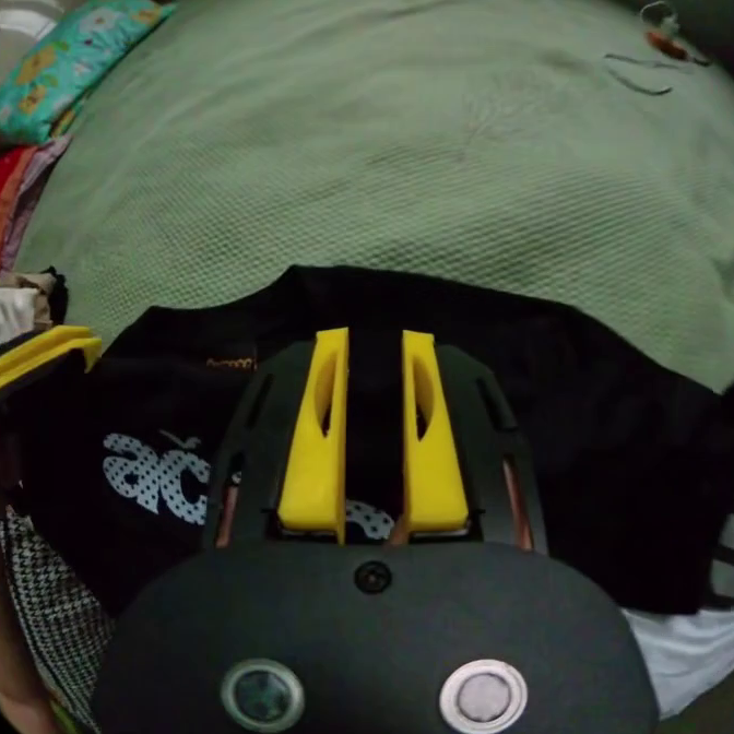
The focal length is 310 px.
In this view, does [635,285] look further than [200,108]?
No

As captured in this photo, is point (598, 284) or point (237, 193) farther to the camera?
point (237, 193)

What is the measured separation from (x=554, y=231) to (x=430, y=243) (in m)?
0.119

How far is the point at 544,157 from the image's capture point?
0.785 ft

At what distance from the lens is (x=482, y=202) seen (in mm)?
242

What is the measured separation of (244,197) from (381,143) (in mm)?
151

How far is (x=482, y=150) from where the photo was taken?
248 mm

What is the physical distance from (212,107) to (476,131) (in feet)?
1.152

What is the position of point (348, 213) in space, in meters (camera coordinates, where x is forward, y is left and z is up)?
(0.256, 0.018, 0.138)

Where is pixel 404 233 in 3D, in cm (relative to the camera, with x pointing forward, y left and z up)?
(24.8, -3.2, 11.5)

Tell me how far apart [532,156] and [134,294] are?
1.481 ft

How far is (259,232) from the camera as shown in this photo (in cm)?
26.6

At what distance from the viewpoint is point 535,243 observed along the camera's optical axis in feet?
0.763

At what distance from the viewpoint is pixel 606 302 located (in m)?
0.219

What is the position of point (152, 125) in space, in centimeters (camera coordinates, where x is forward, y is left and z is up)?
(31.6, 34.2, 36.4)

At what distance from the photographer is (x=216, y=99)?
300mm

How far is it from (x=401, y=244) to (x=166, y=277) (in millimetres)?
242

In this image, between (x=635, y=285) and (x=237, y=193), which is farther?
(x=237, y=193)

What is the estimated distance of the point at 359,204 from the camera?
256 mm

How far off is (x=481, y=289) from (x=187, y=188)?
338 millimetres

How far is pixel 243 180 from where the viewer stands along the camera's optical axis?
27.5 cm
